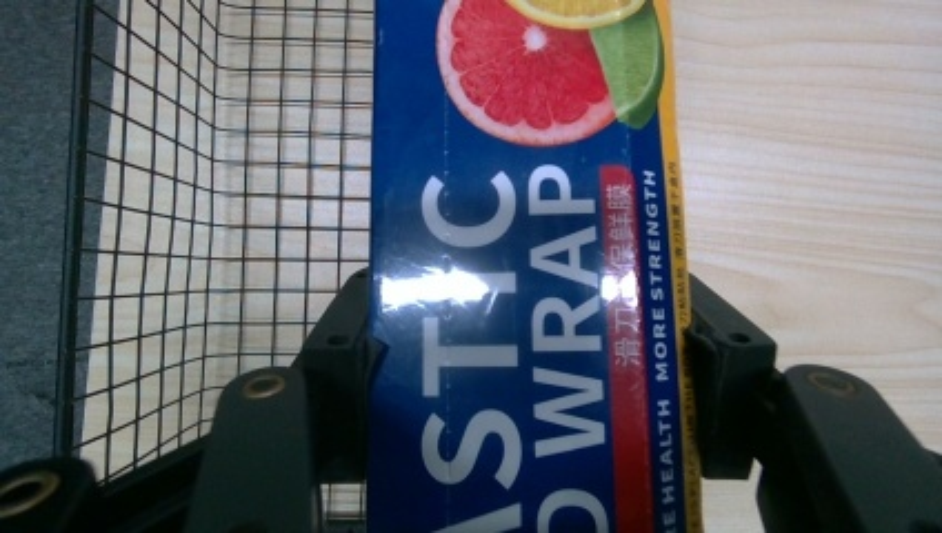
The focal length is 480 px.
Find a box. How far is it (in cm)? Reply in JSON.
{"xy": [532, 409], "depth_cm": 7.4}
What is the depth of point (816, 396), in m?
0.065
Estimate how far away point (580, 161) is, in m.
0.080
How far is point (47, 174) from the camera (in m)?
0.854
